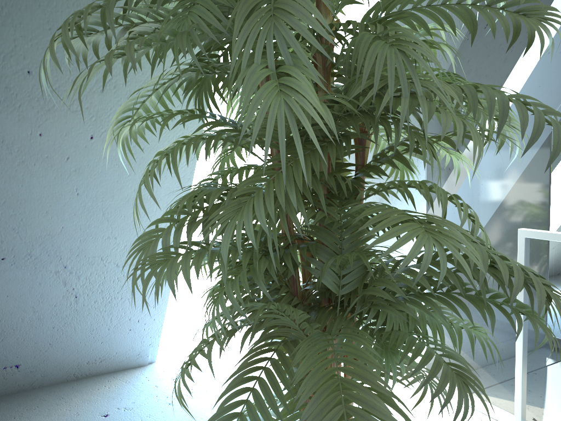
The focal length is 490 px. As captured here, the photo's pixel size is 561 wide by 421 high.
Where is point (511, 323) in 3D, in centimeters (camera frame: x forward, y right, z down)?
(83, 40, 19)

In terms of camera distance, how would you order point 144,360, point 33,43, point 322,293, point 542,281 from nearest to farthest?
point 542,281, point 322,293, point 33,43, point 144,360

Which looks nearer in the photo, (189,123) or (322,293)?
(322,293)

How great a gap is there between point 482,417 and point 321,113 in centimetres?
198

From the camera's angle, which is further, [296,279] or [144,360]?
[144,360]

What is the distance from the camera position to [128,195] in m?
1.94

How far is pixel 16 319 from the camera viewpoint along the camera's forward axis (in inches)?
84.1

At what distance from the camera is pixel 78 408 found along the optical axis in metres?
2.30

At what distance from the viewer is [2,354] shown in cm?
225

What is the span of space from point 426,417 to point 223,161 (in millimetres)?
1570

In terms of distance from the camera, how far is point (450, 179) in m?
2.23

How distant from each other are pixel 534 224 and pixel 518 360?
52cm

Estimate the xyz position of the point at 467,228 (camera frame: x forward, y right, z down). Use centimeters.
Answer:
(217, 83, 8)

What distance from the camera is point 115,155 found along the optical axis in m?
1.80

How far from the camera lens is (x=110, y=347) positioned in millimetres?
2549

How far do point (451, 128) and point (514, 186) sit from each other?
41 cm

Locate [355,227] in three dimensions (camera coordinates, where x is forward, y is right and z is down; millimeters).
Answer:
(985, 152, 35)

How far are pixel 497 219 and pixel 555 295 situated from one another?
54.1 inches

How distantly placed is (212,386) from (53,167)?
54.4 inches

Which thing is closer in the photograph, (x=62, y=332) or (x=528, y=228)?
(x=528, y=228)

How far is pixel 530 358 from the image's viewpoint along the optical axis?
1942 millimetres

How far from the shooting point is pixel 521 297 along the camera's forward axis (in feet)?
5.96

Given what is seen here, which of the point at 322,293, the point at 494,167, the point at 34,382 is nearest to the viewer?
the point at 322,293
